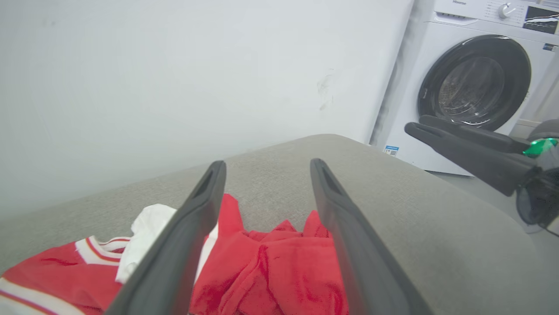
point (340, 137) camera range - 0.595 m.
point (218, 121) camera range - 0.573 m.
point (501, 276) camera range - 0.265 m.
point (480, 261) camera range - 0.282 m.
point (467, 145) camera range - 0.188 m.
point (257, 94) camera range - 0.614 m.
